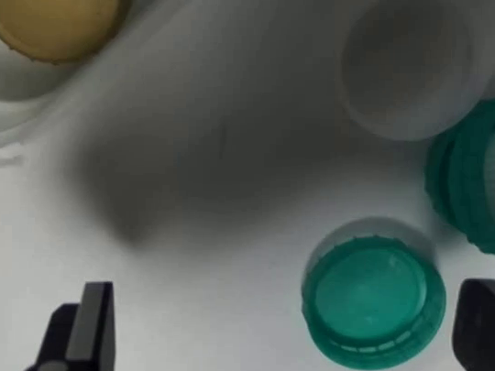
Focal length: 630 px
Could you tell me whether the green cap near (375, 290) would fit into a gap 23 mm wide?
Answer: no
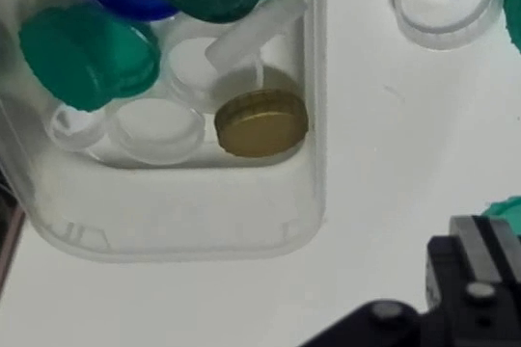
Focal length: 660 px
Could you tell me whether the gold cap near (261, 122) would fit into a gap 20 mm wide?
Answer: no
